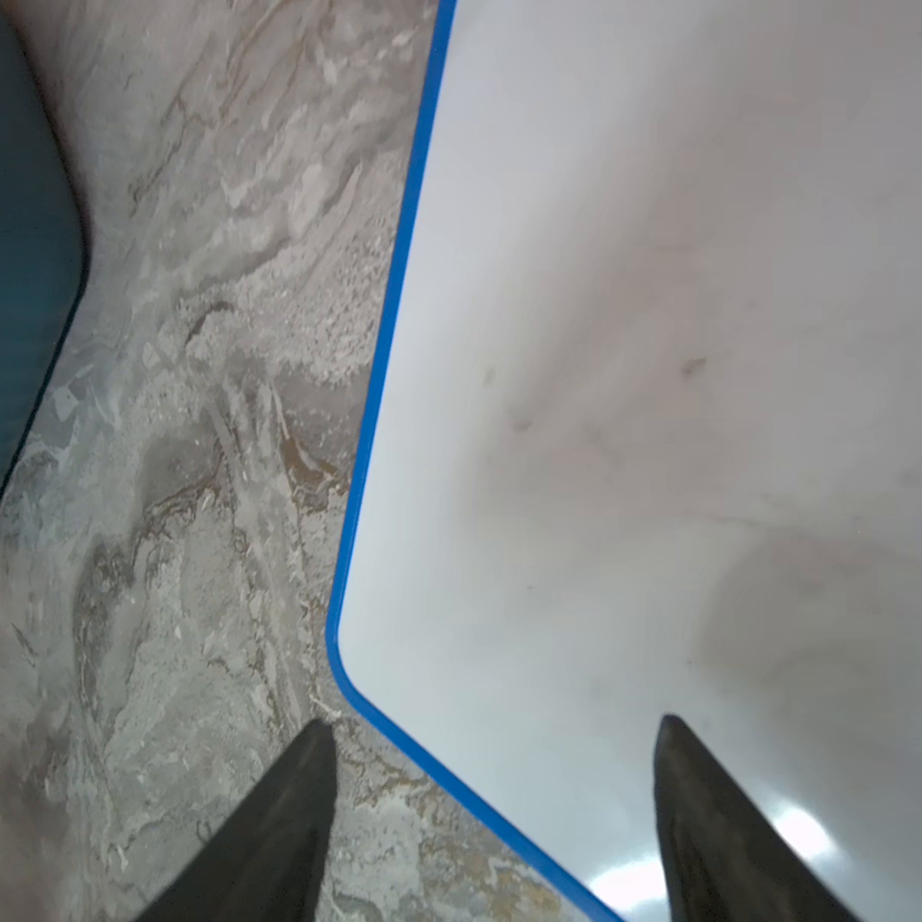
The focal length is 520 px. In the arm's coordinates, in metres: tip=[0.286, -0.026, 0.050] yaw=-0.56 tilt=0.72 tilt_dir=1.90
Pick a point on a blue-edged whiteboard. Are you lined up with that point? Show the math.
Blue-edged whiteboard: pixel (786, 358)
Going straight down, the gripper lands at: (594, 667)
Error right in the image ~ 0.041 m
Error up in the image ~ 0.069 m
Image right, in the arm's axes = (cos(yaw), sin(yaw)) = (cos(-0.56), sin(-0.56)) = (0.847, -0.531)
Image up, in the arm's axes = (-sin(yaw), cos(yaw)) = (0.531, 0.847)
Move = error right * image right + error up * image up = 0.041 * (0.847, -0.531) + 0.069 * (0.531, 0.847) = (0.071, 0.037) m
Target = tip + move = (0.286, -0.026) + (0.071, 0.037) = (0.357, 0.011) m
Distance to move = sqrt(0.071**2 + 0.037**2) = 0.080 m
Lined up (within 0.02 m)? 0.080 >= 0.02, so no
